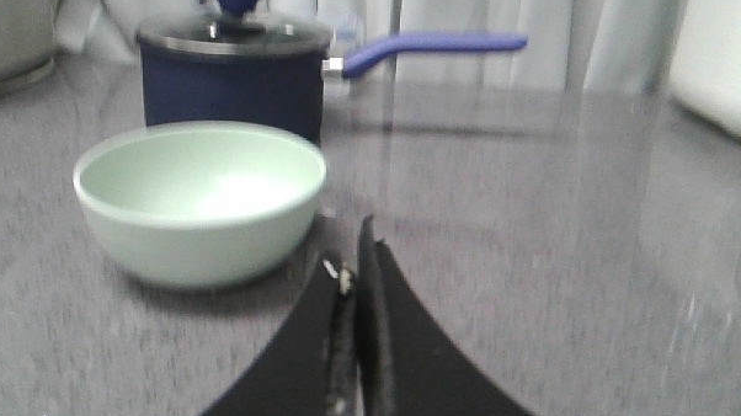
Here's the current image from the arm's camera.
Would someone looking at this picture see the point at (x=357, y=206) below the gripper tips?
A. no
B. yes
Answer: A
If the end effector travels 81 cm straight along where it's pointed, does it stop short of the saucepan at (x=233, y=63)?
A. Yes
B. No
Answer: B
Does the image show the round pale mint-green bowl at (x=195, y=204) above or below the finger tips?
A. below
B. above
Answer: B
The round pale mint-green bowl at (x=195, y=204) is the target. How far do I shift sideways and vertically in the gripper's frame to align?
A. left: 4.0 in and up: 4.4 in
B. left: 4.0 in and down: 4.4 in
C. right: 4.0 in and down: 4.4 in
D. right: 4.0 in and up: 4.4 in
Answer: B
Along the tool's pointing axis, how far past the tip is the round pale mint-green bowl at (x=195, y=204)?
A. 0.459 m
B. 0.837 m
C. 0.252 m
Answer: C
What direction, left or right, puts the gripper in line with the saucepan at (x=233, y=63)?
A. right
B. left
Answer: B
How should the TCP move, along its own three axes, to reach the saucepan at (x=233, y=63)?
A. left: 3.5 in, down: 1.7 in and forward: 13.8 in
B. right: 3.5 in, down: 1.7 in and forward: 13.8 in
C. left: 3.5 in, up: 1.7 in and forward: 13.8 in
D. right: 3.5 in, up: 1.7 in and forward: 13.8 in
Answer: A
